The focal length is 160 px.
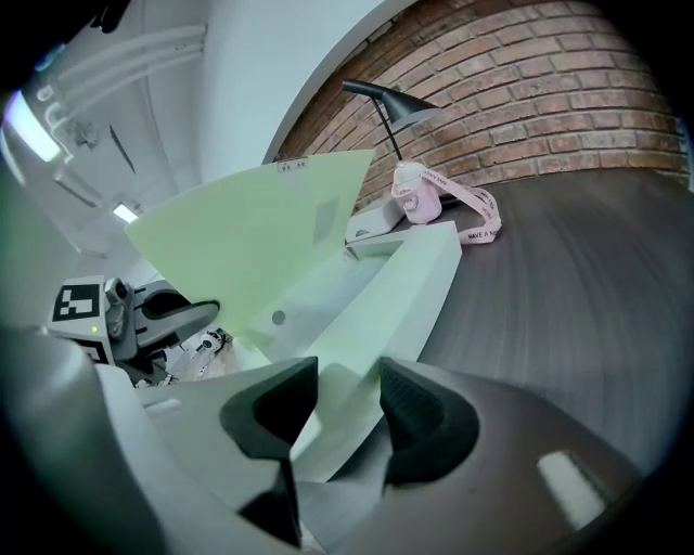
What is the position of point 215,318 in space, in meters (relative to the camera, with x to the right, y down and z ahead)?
(-0.163, 0.052, 0.168)

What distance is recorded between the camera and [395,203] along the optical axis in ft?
1.739

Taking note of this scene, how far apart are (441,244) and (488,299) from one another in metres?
0.085

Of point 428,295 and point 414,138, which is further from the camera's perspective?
point 414,138

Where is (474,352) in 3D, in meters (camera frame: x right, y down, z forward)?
(0.116, 0.070, 0.118)

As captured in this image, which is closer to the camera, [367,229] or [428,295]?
[428,295]

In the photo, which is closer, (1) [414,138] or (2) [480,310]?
(2) [480,310]

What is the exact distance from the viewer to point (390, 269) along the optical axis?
0.579 ft

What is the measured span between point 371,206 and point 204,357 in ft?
13.511

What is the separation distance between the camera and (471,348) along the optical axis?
12.3cm

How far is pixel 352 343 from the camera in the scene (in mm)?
129

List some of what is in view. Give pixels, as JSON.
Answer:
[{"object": "black desk lamp", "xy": [394, 104]}]

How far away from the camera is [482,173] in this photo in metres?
0.413

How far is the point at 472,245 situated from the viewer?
235 mm

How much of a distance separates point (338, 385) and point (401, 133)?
30.27 inches

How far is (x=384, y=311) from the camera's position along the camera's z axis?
14.0 centimetres

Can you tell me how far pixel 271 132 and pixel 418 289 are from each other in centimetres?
107.9

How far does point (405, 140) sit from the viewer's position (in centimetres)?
50.4
